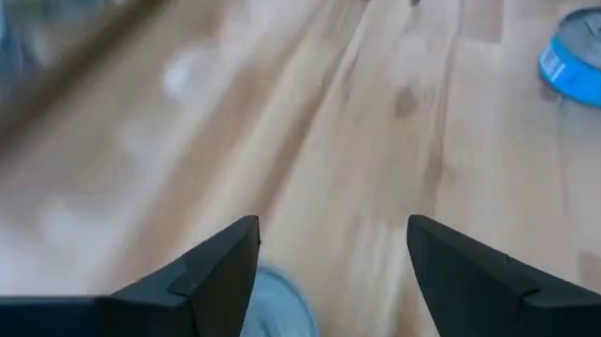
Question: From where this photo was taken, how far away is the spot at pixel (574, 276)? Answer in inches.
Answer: 7.0 inches

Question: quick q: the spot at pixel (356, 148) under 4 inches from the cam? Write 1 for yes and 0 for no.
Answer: 0

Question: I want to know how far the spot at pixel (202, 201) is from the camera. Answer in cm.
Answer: 22.6 centimetres

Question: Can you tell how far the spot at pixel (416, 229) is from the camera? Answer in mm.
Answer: 98 millimetres

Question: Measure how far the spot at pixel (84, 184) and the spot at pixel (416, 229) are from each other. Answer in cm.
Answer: 24.0 centimetres

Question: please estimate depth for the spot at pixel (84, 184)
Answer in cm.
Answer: 24.2 centimetres

